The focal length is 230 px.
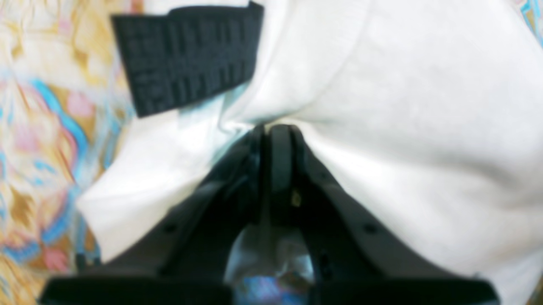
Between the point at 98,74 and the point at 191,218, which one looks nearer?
the point at 191,218

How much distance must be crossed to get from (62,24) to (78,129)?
49 mm

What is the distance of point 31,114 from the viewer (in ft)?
0.348

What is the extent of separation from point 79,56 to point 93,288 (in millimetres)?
115

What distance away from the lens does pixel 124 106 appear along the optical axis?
11.2cm

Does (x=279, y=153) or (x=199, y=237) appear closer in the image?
(x=199, y=237)

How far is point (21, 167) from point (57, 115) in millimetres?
30

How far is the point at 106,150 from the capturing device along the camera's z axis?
4.41 inches

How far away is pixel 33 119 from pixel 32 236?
0.188 ft

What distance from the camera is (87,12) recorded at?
10.7cm

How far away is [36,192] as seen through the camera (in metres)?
0.108

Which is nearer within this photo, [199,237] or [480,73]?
[199,237]

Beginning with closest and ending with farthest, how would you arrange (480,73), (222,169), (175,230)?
(175,230) → (222,169) → (480,73)

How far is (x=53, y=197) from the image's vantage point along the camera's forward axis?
110 millimetres

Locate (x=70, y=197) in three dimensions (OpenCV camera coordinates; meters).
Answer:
(-0.100, 0.021, 0.111)

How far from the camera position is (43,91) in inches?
4.19

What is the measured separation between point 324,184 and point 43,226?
5.37 inches

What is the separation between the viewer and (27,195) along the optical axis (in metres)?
0.108

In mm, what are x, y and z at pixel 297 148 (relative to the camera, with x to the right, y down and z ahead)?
(9, -3, 98)

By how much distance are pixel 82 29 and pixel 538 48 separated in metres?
0.236

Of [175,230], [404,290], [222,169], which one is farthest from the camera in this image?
[222,169]

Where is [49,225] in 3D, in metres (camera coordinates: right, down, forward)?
(-0.111, 0.035, 0.111)

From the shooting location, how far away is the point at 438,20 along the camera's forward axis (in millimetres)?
116
